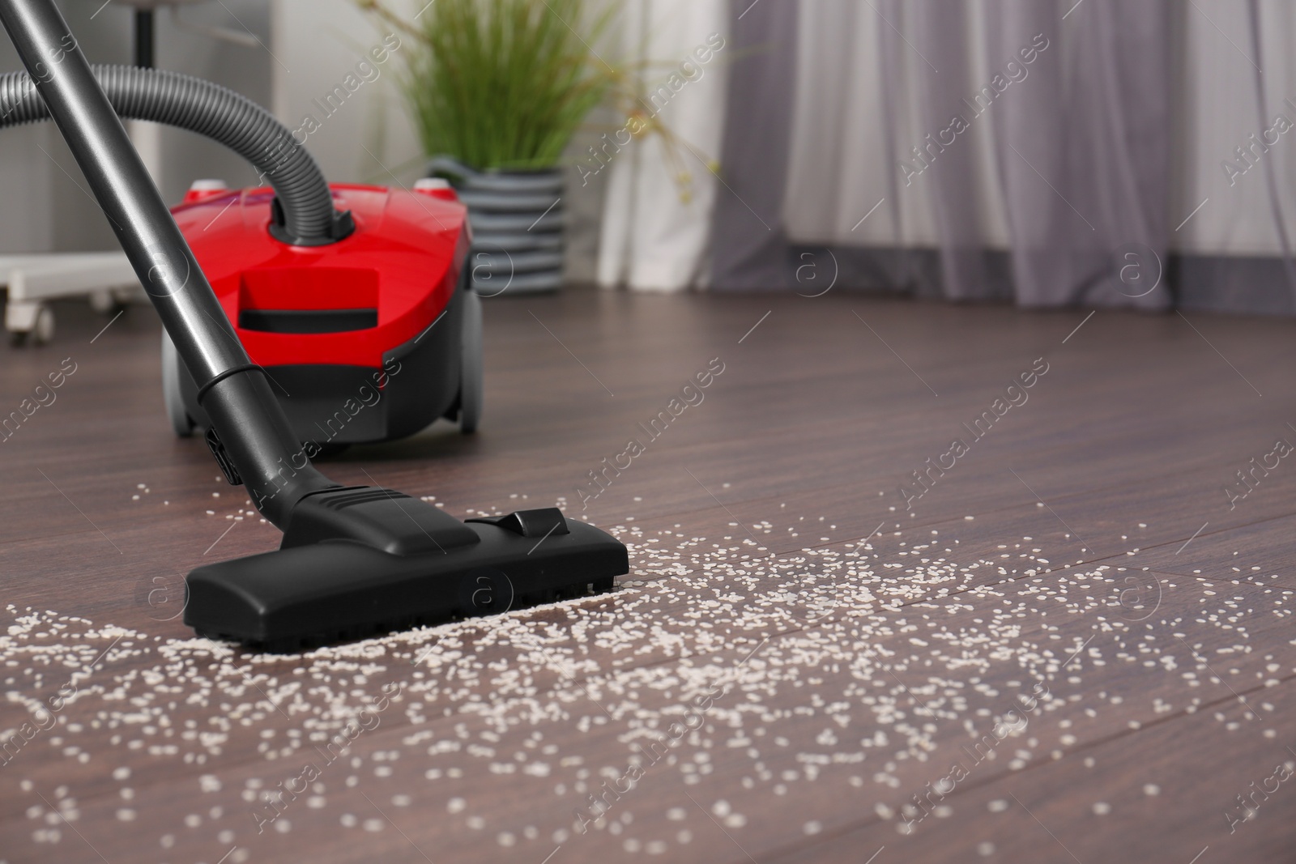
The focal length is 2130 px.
the striped planter pot size along longest axis: 0.27 m
size winner the black vacuum nozzle @ (394,569) or the vacuum cleaner wheel @ (471,364): the black vacuum nozzle
the striped planter pot vs the black vacuum nozzle @ (394,569) closest: the black vacuum nozzle
est. distance the red vacuum cleaner body @ (343,311) to the striped planter pot @ (511,226): 1.82 m
